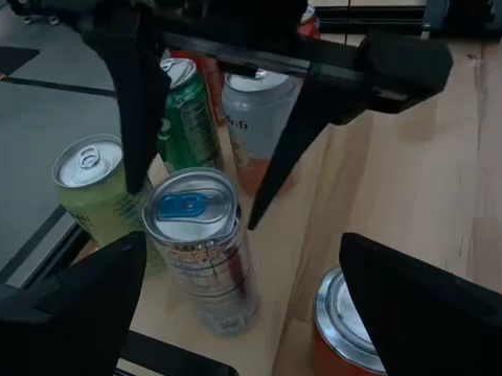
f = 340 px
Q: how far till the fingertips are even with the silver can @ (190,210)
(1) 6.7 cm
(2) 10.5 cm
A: 1
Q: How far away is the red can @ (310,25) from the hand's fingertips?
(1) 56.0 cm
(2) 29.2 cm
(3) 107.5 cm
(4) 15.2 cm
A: 2
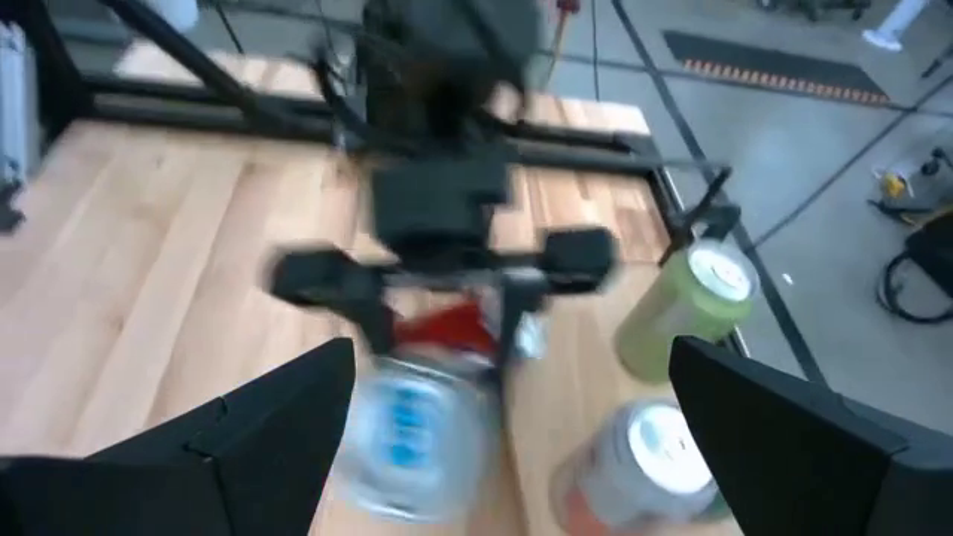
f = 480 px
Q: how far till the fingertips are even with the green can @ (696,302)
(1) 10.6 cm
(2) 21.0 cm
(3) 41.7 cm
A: 2
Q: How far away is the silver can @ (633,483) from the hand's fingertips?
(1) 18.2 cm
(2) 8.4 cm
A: 1
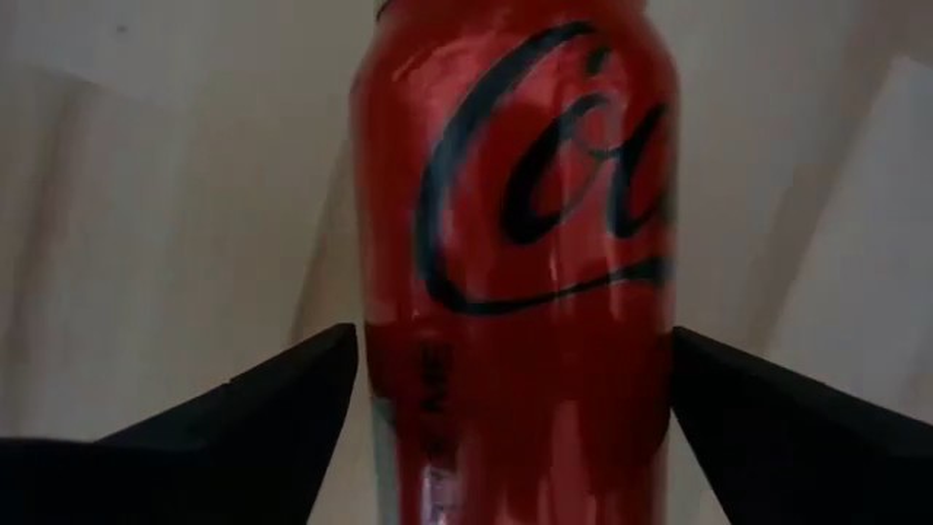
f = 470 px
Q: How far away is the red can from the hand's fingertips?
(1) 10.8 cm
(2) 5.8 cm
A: 2
